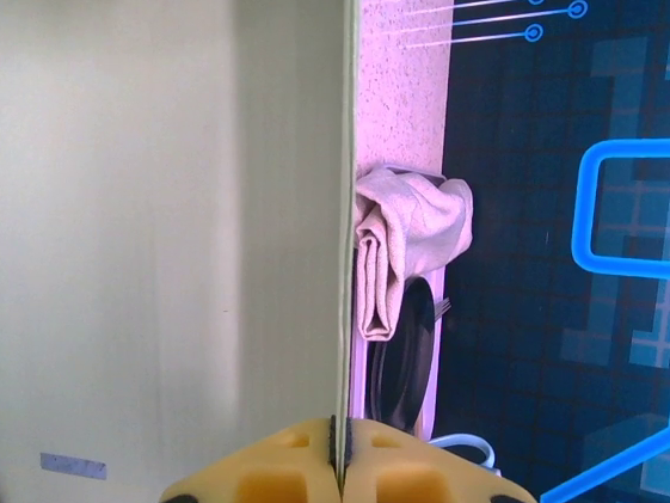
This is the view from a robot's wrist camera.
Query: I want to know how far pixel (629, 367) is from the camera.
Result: 46.5 cm
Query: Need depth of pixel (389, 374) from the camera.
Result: 39.6 cm
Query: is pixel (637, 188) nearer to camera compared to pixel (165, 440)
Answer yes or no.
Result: no
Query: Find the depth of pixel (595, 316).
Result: 47.6 cm
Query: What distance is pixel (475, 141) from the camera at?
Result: 51.9 cm
